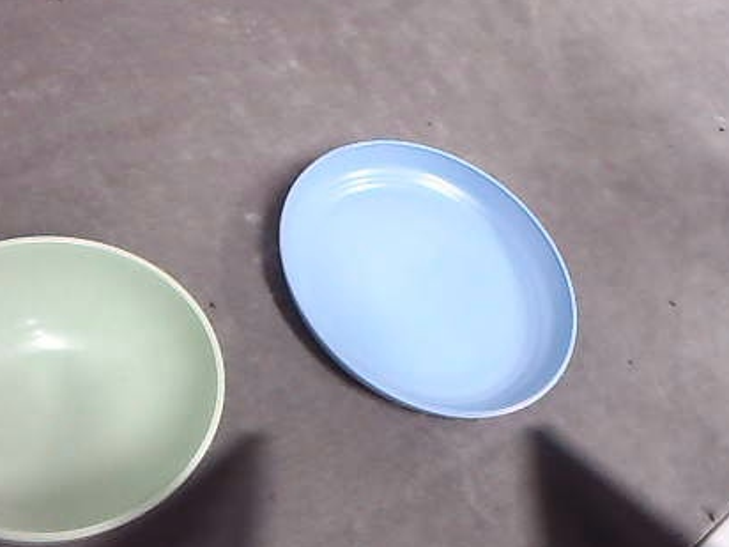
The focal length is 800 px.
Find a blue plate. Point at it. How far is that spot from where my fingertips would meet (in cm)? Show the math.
Where the fingertips would meet: pixel (405, 452), depth ≈ 12.3 cm
Blue plate: pixel (427, 277), depth ≈ 51.2 cm
Ahead = object depth - fingertip depth = 51.2 - 12.3 = 38.9 cm
Right of the fingertips ≈ 1.7 cm
Down from the fingertips ≈ -1.8 cm
Distance = √(ahead² + right² + down²) = √(38.9² + 1.7² + (-1.8)²) = 39.0 cm
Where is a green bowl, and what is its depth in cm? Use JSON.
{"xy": [45, 374], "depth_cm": 38.0}
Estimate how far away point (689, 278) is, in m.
0.63
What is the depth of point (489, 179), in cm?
56.2
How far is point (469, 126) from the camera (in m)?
0.63
